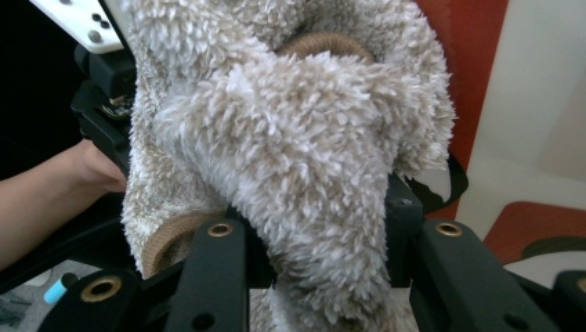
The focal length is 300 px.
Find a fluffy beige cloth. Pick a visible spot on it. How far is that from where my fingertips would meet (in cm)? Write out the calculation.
Where the fingertips would meet: pixel (315, 188), depth ≈ 11.2 cm
Fluffy beige cloth: pixel (275, 134), depth ≈ 7.3 cm
Ahead = object depth - fingertip depth = 7.3 - 11.2 = -3.9 cm
Right of the fingertips ≈ -1.3 cm
Down from the fingertips ≈ -1.6 cm
Straight-line distance = √(ahead² + right² + down²) = √((-3.9)² + (-1.3)² + (-1.6)²) = 4.4 cm
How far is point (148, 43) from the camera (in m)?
0.079
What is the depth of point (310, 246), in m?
0.074
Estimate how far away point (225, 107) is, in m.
0.074
